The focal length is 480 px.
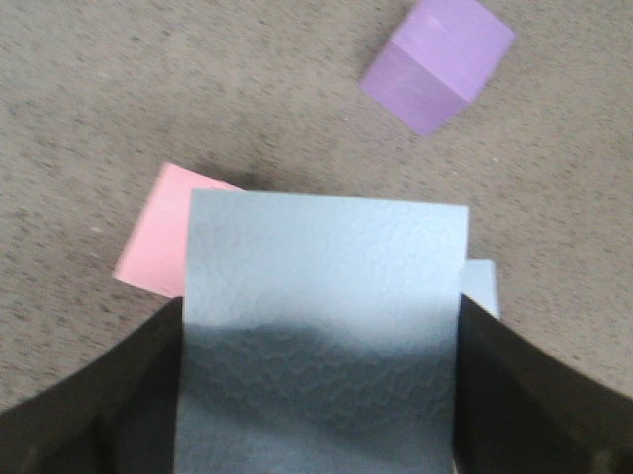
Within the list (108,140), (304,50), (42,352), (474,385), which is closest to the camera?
(474,385)

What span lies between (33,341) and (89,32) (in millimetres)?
182

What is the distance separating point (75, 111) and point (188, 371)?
9.37 inches

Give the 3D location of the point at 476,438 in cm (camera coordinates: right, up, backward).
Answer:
(2.9, -4.2, -9.1)

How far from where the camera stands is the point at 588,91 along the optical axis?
38.0cm

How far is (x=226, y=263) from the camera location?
99mm

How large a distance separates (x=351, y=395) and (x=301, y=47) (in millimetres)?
274

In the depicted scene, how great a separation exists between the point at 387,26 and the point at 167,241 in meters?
0.224

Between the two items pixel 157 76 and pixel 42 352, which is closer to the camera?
pixel 42 352

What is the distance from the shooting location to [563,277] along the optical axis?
342 millimetres

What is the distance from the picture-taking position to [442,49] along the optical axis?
282 millimetres

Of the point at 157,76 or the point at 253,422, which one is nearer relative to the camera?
the point at 253,422

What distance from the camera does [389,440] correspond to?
9.9 cm

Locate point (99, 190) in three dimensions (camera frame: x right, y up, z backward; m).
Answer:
(-0.125, 0.014, -0.279)

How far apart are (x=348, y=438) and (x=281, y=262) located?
1.50 inches

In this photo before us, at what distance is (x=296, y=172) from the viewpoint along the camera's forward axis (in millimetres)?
310

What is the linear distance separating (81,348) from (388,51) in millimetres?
238

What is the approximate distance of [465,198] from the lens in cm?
33.6

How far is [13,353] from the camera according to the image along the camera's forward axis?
0.834 feet

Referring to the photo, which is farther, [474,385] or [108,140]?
[108,140]

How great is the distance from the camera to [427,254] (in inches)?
3.97

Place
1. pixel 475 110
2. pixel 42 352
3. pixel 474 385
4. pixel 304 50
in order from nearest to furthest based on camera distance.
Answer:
pixel 474 385, pixel 42 352, pixel 304 50, pixel 475 110

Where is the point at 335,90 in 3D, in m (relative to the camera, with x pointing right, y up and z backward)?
(0.012, 0.084, -0.328)
